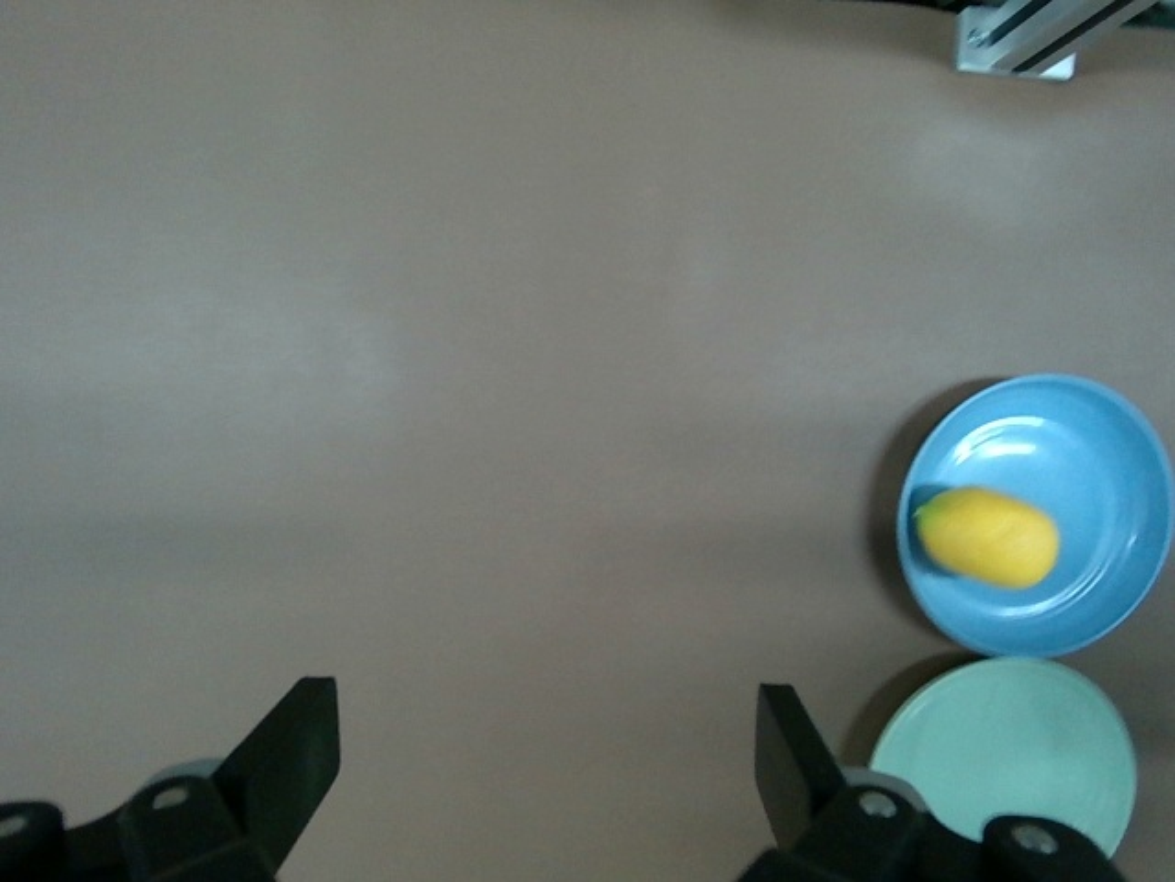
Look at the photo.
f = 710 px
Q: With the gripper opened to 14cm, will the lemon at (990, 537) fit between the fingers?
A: Yes
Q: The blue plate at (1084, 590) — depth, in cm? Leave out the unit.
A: 50.6
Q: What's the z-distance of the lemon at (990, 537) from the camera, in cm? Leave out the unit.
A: 44.7
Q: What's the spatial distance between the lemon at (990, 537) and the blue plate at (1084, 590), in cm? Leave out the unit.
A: 12.6
